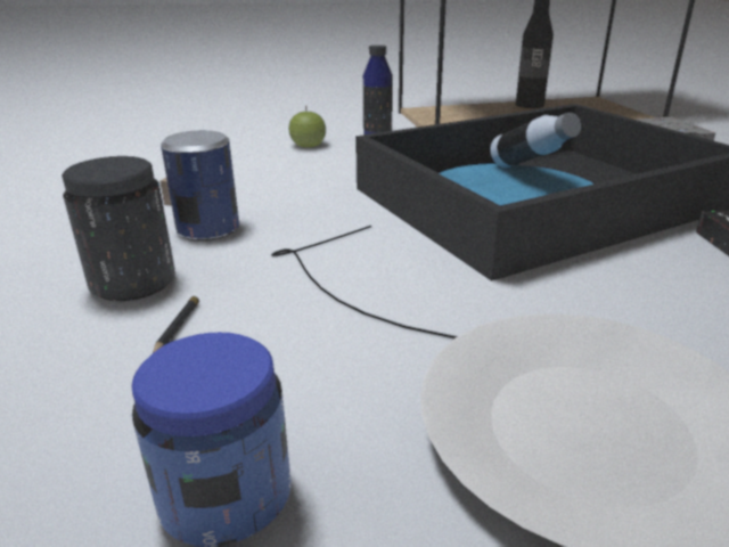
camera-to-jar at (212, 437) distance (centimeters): 29.4
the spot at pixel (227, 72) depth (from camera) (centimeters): 163.6
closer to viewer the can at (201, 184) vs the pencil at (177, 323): pencil
